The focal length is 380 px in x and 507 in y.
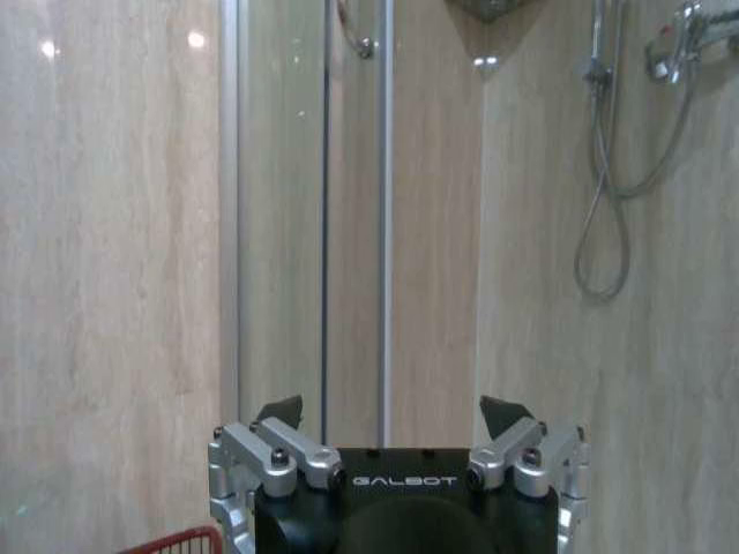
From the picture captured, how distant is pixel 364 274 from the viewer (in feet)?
1.574

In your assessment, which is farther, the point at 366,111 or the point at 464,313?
the point at 464,313

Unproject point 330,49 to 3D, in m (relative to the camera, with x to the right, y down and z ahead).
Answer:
(-0.050, -0.227, 0.491)

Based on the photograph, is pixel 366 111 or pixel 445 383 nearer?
pixel 366 111

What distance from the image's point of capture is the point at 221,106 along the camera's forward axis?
2.568ft

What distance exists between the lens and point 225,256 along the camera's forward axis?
79.1 cm

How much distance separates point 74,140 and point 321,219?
0.484 m

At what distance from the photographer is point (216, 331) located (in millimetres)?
800

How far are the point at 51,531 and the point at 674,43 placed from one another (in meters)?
1.404

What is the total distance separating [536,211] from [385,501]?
1153 millimetres

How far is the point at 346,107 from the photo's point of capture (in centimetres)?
48.7

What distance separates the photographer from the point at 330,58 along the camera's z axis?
0.492 meters

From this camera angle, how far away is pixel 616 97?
0.962m

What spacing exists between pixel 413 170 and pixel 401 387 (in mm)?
488

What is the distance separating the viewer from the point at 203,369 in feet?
2.591

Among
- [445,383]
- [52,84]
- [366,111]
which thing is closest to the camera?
[366,111]

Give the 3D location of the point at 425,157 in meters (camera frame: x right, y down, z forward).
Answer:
(0.170, -0.282, 1.148)

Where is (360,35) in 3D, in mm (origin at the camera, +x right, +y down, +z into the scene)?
(-11, -228, 466)

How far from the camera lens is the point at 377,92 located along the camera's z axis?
1.527 feet

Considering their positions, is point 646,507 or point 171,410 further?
point 646,507

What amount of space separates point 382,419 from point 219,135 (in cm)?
58.0

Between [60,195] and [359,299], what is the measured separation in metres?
0.553

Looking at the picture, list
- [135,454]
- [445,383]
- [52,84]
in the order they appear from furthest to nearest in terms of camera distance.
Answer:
[445,383]
[135,454]
[52,84]
